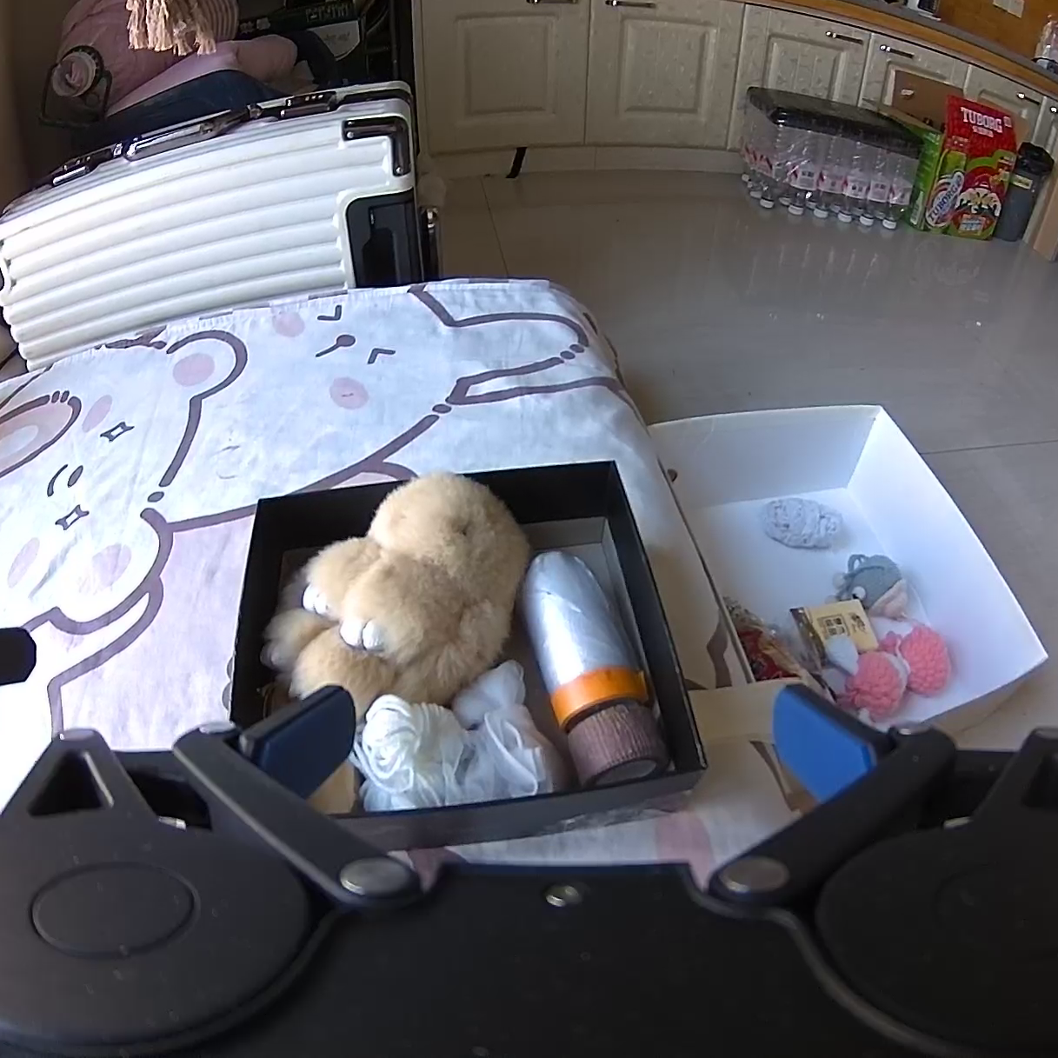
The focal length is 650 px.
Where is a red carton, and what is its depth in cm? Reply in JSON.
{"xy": [979, 129], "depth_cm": 108.4}
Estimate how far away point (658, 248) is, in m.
1.082
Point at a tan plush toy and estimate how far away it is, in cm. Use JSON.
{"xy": [418, 589], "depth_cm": 28.7}
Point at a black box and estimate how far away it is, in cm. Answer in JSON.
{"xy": [438, 829], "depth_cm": 24.5}
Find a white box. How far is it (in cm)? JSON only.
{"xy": [888, 468], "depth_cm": 59.8}
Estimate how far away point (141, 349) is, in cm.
53.2
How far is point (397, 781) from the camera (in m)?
0.251
